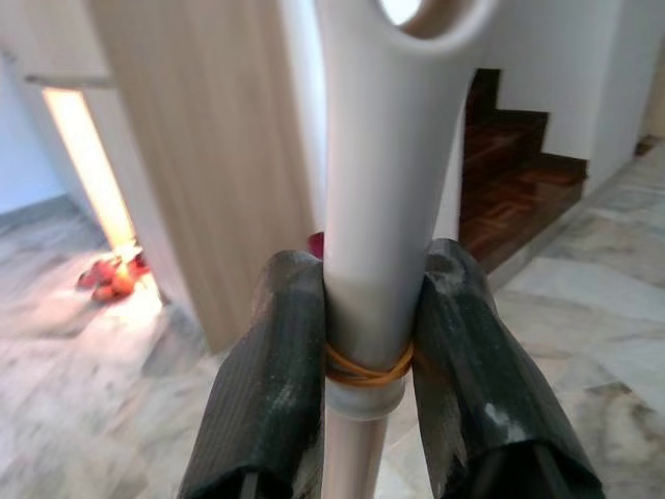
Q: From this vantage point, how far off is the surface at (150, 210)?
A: about 105.8 centimeters
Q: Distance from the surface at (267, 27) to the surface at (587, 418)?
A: about 116.2 centimeters
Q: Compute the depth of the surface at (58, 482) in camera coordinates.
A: about 93.2 centimeters
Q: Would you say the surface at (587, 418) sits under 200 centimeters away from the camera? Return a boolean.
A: true
